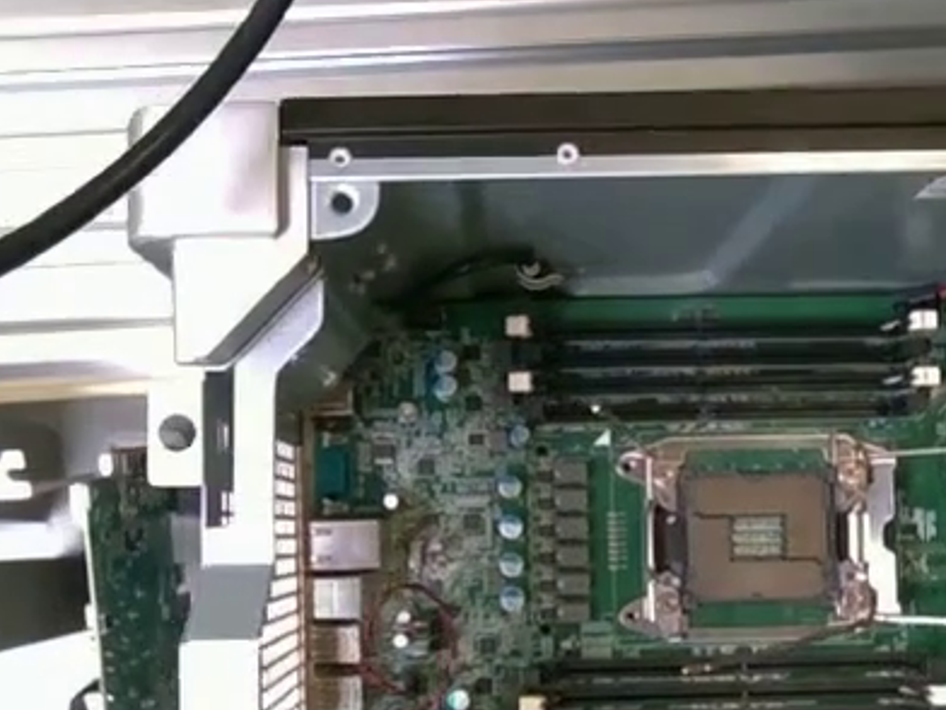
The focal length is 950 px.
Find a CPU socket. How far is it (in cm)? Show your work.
Position in the image: (766, 527)
Edge pixels: (645, 539), (884, 539)
Size in the image = 884 − 645 = 239 px
Actual size ≈ 8.7 cm
Distance = focal length × actual size / size in the image = 950 × 8.7 / 239 = 34.6 cm
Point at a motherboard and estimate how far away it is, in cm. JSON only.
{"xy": [744, 583], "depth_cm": 35.2}
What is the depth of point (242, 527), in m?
0.22
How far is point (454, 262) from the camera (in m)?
0.31
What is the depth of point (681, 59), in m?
0.38
